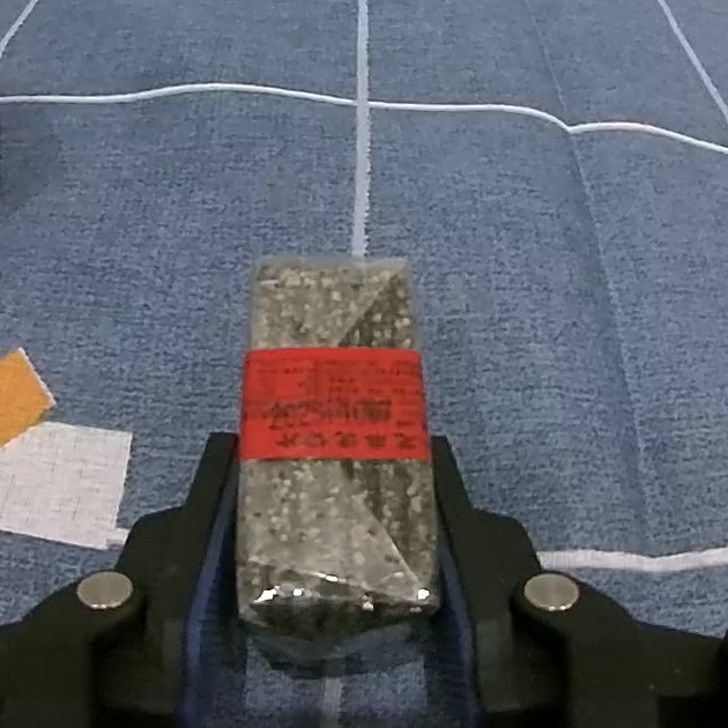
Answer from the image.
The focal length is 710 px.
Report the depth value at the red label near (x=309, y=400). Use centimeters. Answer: approx. 10.0 cm
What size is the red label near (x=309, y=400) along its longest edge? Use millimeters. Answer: approx. 26 mm
